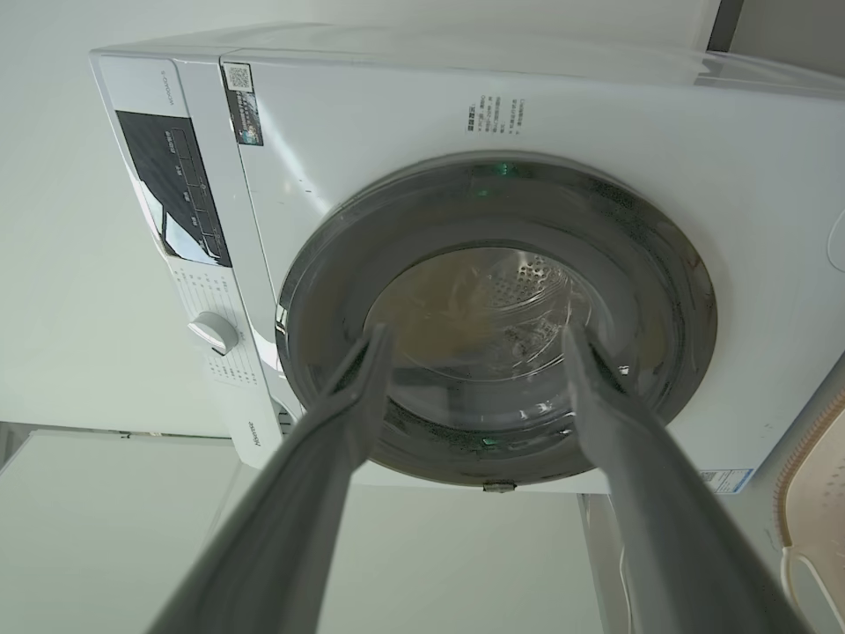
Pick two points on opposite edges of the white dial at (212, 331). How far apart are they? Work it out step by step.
Real span: about 5.3 cm
Edges: (197, 316), (230, 349)
Span in the image = sqrt((230 - 197)^2 + (349 - 316)^2) = 47 px
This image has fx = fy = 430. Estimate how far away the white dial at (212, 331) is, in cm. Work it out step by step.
Depth = focal length * real span / span in the image = 430 * 5.3 / 47 = 48.5 cm
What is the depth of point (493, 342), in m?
0.608
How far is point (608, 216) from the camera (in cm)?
38.2
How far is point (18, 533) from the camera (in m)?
1.371
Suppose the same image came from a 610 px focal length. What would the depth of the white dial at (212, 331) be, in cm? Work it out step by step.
Depth = focal length * real span / span in the image = 610 * 5.3 / 47 = 68.8 cm
